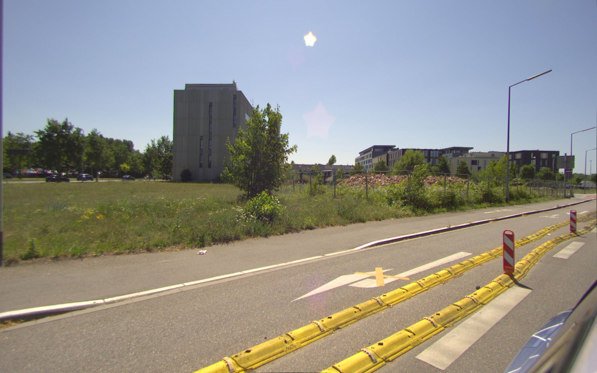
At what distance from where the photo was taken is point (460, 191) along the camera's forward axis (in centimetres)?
1753

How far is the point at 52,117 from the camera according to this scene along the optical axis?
171ft

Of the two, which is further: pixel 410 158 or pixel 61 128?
pixel 410 158

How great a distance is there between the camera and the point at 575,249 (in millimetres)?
7189

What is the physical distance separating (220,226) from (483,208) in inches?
657

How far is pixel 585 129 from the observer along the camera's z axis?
40.1m

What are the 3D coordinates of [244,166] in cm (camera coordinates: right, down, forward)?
(-259, -80, 1589)

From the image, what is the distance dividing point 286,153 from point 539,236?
38.3 feet

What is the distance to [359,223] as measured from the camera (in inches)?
410

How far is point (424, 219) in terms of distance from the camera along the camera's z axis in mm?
12026

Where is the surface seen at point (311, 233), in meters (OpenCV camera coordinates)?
(0.46, 1.36, 8.62)

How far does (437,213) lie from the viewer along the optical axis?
46.6 feet

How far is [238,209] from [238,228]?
0.84 m

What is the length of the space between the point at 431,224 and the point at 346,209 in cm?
291

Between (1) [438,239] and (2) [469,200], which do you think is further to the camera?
(2) [469,200]

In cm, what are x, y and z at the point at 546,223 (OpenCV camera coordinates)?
(992, 155, 1215)

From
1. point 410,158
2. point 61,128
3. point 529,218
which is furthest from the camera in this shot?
point 410,158

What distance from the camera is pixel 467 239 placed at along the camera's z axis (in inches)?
332

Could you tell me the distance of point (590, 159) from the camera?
60.8 metres

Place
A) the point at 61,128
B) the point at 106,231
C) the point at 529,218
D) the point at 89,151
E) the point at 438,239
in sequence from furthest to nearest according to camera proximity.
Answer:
the point at 89,151
the point at 61,128
the point at 529,218
the point at 438,239
the point at 106,231

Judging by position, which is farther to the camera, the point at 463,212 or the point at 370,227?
the point at 463,212

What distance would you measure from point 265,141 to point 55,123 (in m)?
50.8

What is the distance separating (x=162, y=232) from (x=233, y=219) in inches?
71.7
